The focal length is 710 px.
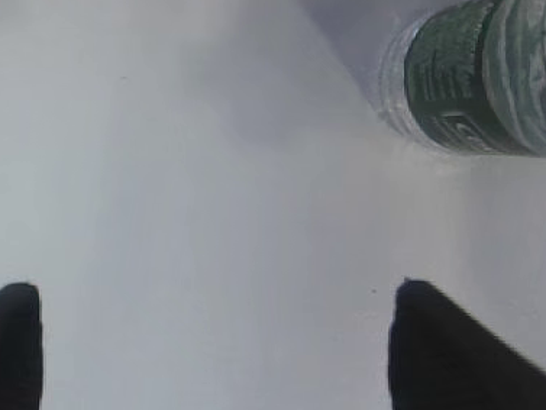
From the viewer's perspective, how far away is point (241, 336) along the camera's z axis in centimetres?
28.7

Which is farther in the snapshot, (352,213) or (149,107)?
(352,213)

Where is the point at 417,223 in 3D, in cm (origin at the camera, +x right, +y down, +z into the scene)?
(5.9, 0.7, 30.2)

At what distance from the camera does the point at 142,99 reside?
26.8 centimetres

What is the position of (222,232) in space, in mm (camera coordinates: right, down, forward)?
(-20, 11, 281)

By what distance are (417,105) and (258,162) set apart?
0.064 m

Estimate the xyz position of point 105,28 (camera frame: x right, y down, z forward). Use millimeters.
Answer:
(-63, -67, 262)

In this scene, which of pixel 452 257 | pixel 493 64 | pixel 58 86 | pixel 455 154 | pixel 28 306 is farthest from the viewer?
pixel 452 257

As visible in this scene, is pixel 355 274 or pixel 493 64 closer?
pixel 493 64

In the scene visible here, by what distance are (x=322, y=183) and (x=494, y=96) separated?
0.294ft

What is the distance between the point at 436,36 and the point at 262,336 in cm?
13.2

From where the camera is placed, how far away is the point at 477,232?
1.013 ft

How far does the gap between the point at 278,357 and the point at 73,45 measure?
0.479 ft

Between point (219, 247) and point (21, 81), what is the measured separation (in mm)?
99

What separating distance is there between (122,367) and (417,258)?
0.415 ft

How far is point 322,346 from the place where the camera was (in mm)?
296

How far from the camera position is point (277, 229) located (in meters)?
0.286

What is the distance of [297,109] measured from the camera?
28.4 cm

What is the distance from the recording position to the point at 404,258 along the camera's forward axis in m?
0.302

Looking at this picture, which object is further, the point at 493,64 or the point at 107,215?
the point at 107,215

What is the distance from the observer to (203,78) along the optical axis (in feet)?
0.896

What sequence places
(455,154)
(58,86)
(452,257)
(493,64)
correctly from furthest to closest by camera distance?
1. (452,257)
2. (455,154)
3. (58,86)
4. (493,64)

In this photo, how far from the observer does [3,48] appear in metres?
0.253
